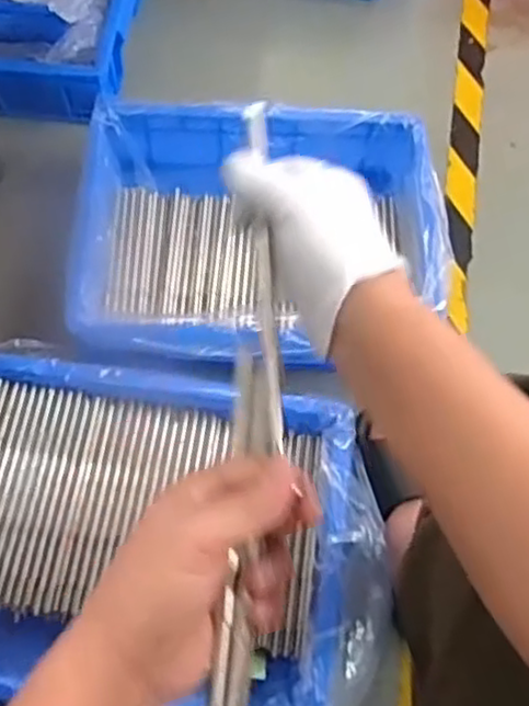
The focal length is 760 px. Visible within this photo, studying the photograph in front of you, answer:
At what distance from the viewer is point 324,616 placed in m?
0.729

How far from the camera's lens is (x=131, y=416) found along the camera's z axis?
82.1 centimetres

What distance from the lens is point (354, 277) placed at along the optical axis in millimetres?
352

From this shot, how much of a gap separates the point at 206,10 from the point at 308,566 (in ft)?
2.738

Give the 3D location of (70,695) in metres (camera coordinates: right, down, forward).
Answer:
(-0.078, 0.136, 0.315)

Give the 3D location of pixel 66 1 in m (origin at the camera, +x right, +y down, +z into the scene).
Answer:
(-0.242, -0.428, 0.892)

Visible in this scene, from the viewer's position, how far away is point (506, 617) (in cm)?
34.9

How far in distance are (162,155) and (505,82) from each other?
0.524 m

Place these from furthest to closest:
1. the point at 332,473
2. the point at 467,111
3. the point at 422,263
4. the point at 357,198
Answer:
the point at 467,111 > the point at 422,263 > the point at 332,473 > the point at 357,198

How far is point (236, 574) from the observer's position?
38.2 cm

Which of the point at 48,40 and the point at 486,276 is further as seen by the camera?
the point at 486,276

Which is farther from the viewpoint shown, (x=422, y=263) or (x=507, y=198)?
(x=507, y=198)

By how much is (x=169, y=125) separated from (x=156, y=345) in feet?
0.970

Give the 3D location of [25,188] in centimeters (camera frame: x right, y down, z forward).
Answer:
(-32.6, -22.5, 101.9)

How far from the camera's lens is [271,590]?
0.384 metres

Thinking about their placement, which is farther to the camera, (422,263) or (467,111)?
(467,111)

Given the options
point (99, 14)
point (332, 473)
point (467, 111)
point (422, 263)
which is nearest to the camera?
point (332, 473)

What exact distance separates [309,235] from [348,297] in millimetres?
35

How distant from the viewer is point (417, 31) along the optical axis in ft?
3.783

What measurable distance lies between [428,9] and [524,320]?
513 mm

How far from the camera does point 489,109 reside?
1.117m

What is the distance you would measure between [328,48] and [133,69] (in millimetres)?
294

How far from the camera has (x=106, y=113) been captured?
2.985 ft
